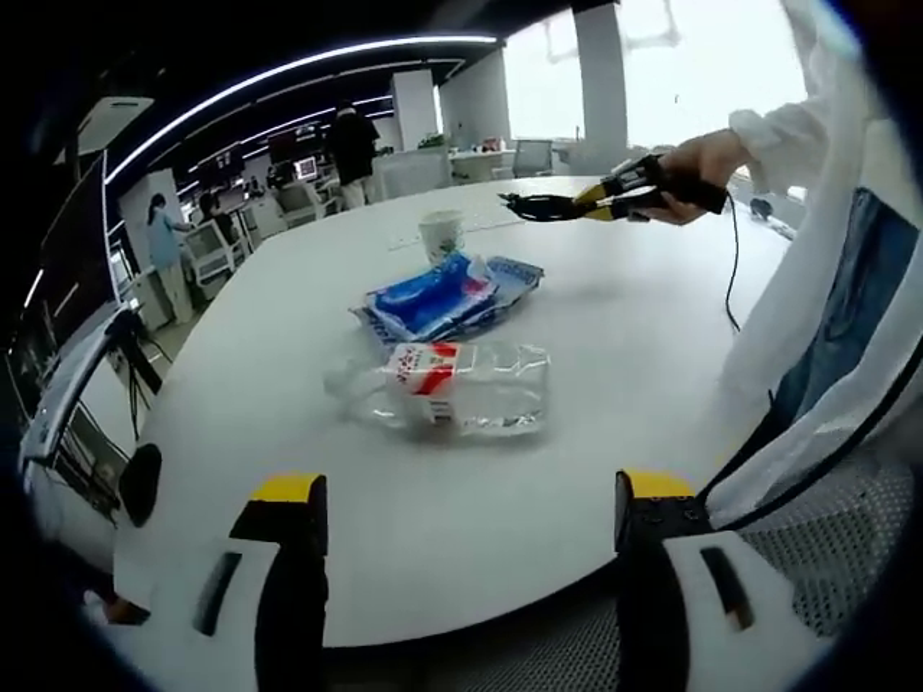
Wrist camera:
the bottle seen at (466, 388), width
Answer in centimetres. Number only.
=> 5.8
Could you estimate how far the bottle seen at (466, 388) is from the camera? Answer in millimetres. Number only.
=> 194
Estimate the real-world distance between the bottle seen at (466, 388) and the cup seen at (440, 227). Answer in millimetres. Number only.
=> 269
